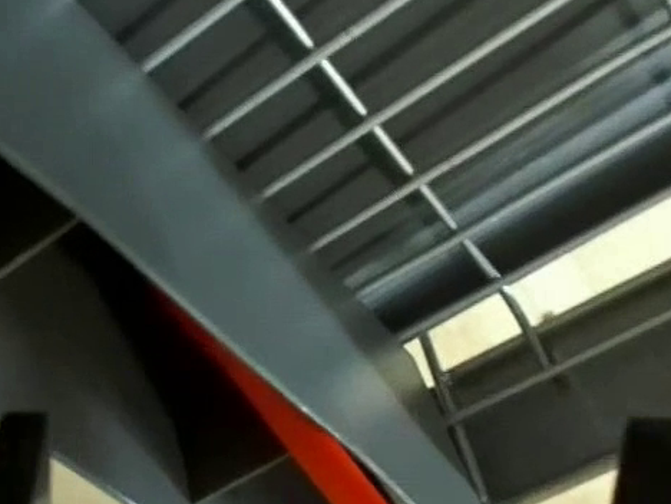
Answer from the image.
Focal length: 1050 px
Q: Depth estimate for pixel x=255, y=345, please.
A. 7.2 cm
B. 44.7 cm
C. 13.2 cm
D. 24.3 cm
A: D
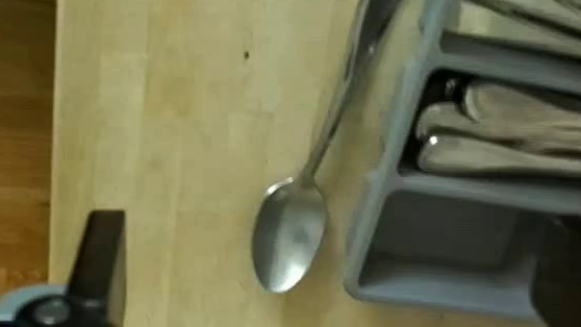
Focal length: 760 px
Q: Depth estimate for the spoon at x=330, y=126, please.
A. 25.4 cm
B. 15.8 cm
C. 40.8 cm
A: C
